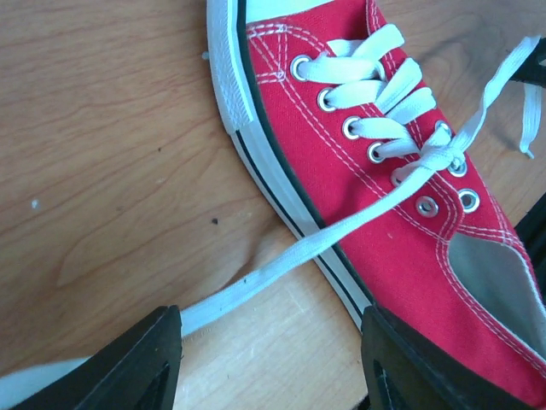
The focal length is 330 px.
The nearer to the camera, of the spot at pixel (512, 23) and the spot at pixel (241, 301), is the spot at pixel (241, 301).
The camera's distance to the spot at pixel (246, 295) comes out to 15 centimeters.
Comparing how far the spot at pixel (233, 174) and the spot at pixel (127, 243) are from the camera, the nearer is the spot at pixel (127, 243).
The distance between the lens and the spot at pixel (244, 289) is 15 centimeters.
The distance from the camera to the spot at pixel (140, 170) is 14 centimeters.
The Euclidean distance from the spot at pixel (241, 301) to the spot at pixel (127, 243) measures 5 centimeters.
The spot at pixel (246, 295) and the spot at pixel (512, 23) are 34 centimeters apart.
